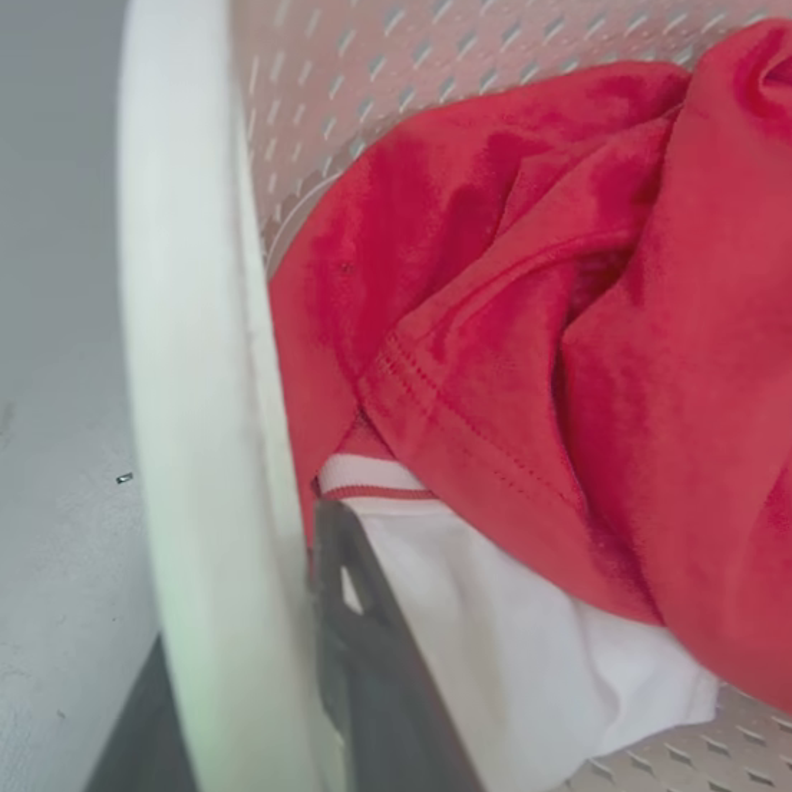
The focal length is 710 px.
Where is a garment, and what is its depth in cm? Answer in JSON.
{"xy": [629, 316], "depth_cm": 16.2}
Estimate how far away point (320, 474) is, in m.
0.187
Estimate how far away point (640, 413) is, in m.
0.162
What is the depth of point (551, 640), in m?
0.178
